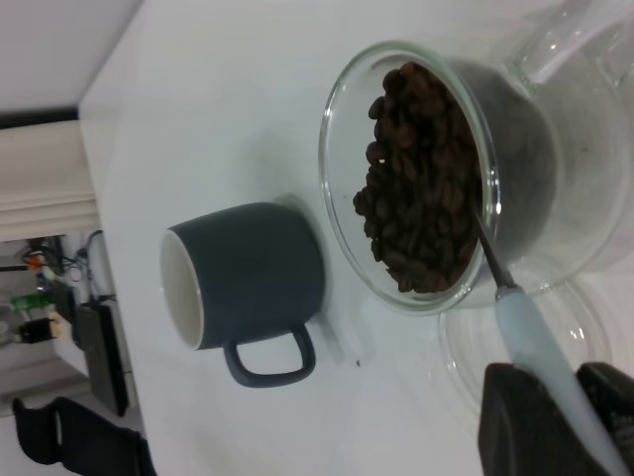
object width the cup at <243, 273> (inches):
4.2
the cup at <243, 273> depth (inches):
14.3
